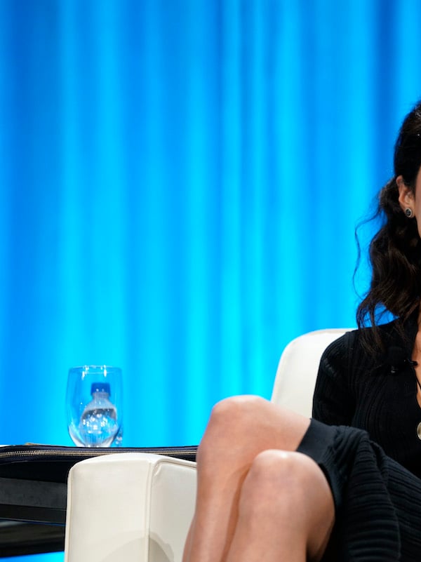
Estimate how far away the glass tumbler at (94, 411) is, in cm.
685.4
